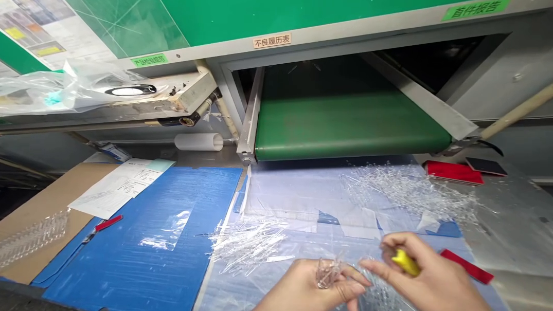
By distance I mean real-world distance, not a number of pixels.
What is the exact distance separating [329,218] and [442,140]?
1.100 feet

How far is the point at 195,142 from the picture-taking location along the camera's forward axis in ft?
1.96

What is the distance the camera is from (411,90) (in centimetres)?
50.2

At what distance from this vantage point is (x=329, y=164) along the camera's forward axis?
0.53 metres

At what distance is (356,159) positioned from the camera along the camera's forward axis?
53.2 centimetres

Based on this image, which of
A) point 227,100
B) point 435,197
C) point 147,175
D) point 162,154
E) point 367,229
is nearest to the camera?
point 367,229

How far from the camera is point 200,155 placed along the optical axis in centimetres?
61.6

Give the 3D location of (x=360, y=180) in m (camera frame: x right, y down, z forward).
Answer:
(0.228, 0.093, 0.462)

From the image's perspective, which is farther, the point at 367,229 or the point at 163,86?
the point at 163,86

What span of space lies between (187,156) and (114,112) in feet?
1.03

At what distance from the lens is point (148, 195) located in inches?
19.06

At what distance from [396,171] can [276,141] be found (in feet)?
1.11

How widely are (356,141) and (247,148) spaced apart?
262mm

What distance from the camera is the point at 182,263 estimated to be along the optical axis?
1.059ft

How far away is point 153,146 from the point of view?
0.69 meters

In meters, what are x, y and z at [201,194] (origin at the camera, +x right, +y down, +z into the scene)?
(-0.233, 0.162, 0.470)

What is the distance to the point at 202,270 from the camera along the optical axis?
0.31 m

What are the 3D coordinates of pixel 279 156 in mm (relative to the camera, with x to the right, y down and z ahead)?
(5, 3, 418)

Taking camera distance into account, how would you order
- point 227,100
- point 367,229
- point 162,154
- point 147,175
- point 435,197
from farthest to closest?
point 162,154 > point 147,175 > point 227,100 > point 435,197 > point 367,229

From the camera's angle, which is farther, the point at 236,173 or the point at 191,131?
the point at 191,131

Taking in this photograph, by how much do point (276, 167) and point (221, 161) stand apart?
0.767 ft

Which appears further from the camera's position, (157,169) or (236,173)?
(157,169)

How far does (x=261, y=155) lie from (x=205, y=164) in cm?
29.8
